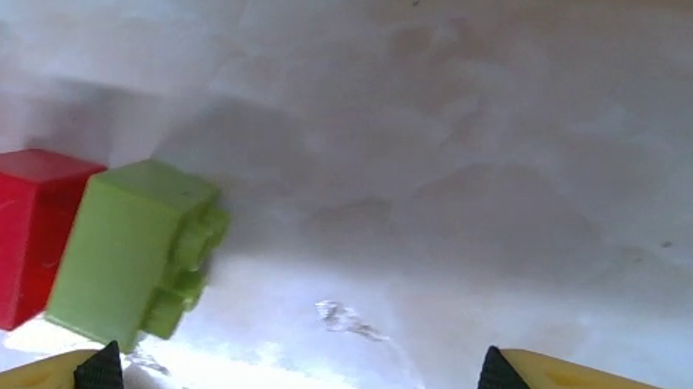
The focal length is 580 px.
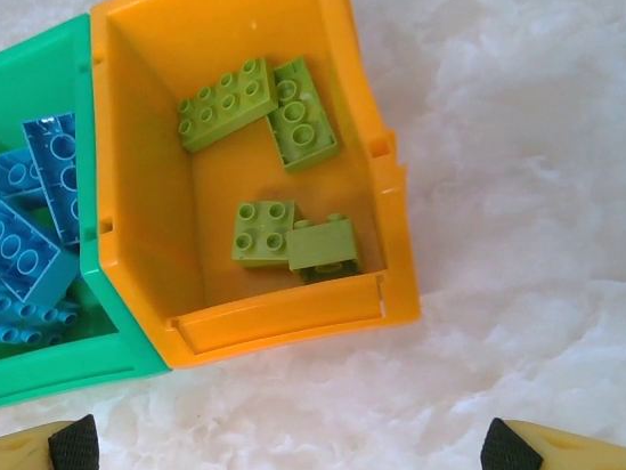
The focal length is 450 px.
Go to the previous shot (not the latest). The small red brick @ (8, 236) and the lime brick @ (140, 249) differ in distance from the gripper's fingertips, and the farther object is the small red brick.
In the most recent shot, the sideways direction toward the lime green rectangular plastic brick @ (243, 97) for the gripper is left.
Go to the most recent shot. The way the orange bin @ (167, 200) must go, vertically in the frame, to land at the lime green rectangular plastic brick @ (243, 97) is up.
